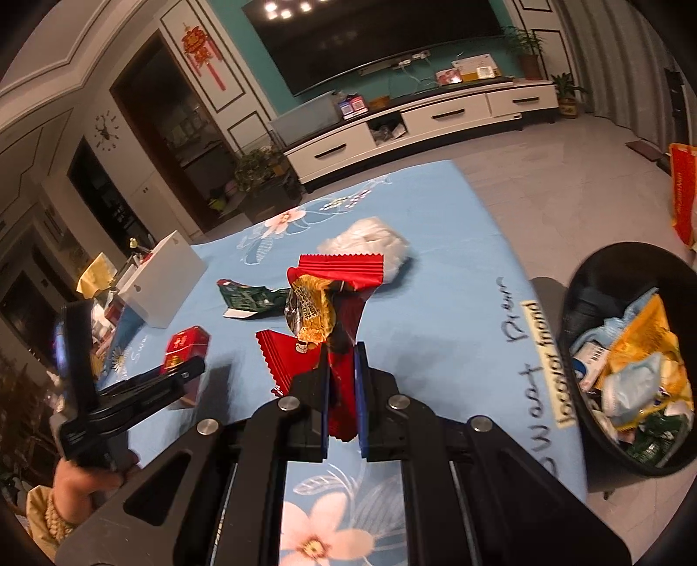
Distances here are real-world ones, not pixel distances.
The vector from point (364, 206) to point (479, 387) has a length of 33.9 cm.
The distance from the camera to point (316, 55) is 136.7 cm.
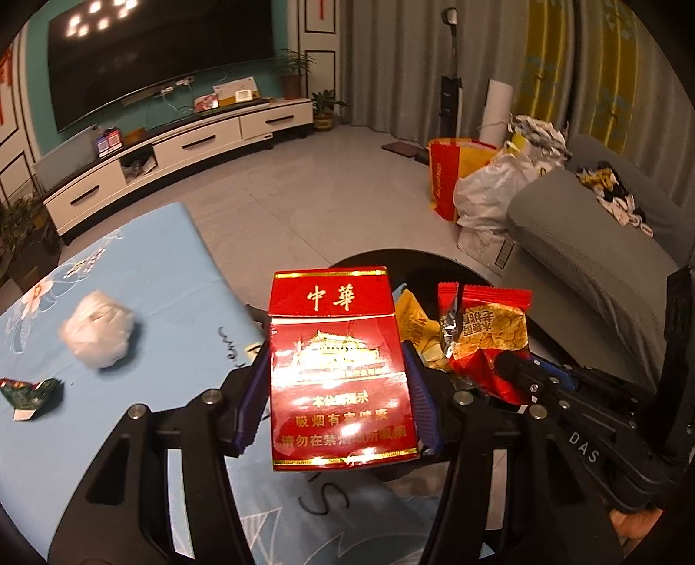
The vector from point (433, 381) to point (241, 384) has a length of 6.7 cm.
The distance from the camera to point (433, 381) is 8.5 cm.
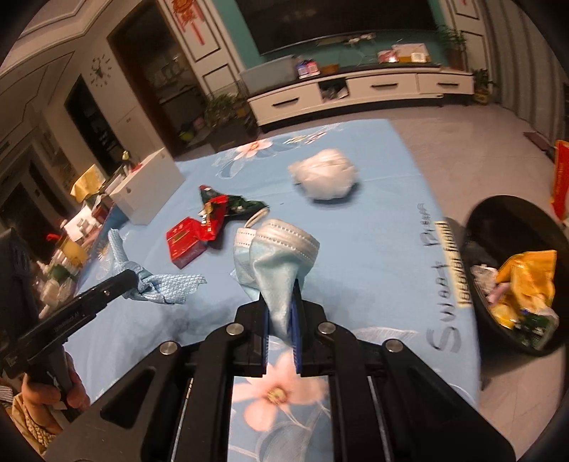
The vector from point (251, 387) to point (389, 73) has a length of 194.7 cm.
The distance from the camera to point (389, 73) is 123.2 cm.
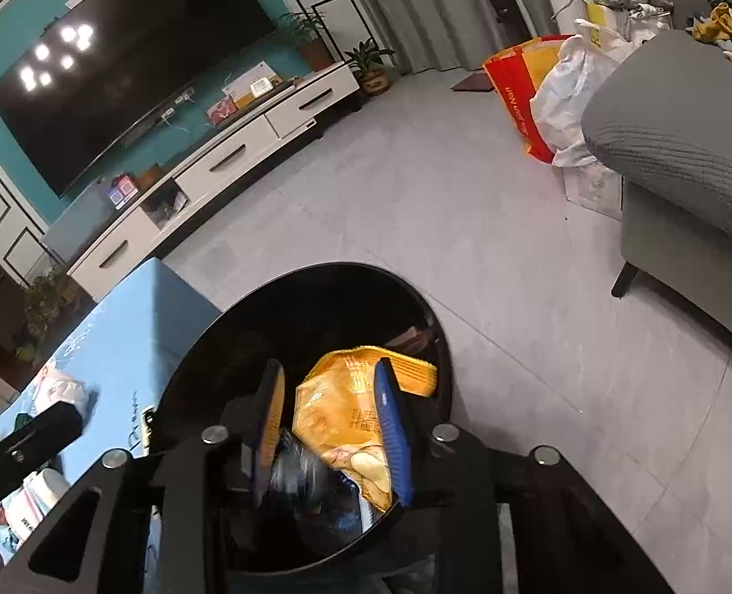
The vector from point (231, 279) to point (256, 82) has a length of 132.2 cm.
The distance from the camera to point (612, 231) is 63.7 cm.
